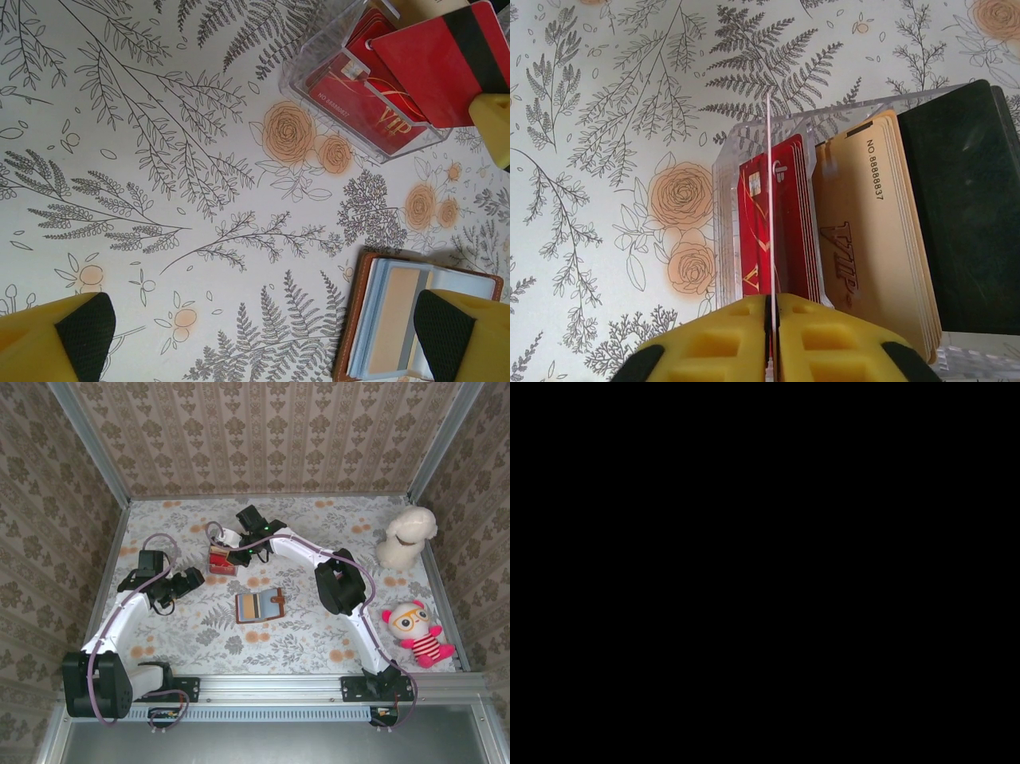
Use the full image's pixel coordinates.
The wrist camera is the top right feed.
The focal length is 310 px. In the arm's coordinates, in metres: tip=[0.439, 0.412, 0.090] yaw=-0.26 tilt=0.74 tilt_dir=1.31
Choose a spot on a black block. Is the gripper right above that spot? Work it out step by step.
Black block: at (964, 207)
Going straight down, the gripper lands at: (770, 300)
Offset right in the image ≈ 0.070 m
Offset up in the image ≈ 0.033 m
Image right, in the arm's axes = (cos(yaw), sin(yaw)) = (cos(-0.26), sin(-0.26)) = (0.966, -0.257)
Image up, in the arm's axes = (-sin(yaw), cos(yaw)) = (0.257, 0.966)
Move = offset right × image right + offset up × image up = 0.070 × (0.966, -0.257) + 0.033 × (0.257, 0.966) = (0.076, 0.014) m
New position = tip + move = (0.439, 0.412) + (0.076, 0.014) = (0.515, 0.426) m
Length of the move = √(0.076² + 0.014²) = 0.077 m
Lined up (within 0.02 m)? 0.077 ≥ 0.02, so no
